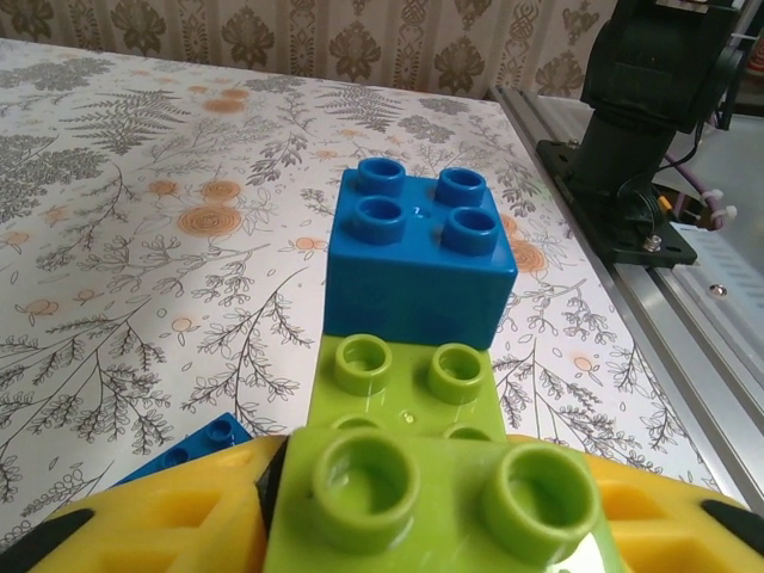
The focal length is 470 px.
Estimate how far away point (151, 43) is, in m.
0.611
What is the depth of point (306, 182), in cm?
35.6
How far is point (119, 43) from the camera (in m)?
0.613
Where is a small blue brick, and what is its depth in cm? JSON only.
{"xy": [223, 432], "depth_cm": 16.2}
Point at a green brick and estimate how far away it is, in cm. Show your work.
Pixel: (399, 388)
Endpoints: (315, 378), (496, 394)
Span in the image = √((496 − 315)² + (394 − 378)²) = 182 px
Real span ≈ 3.1 cm
Distance from the camera = focal length × real span ÷ span in the image = 470 × 3.1 ÷ 182 = 8.0 cm
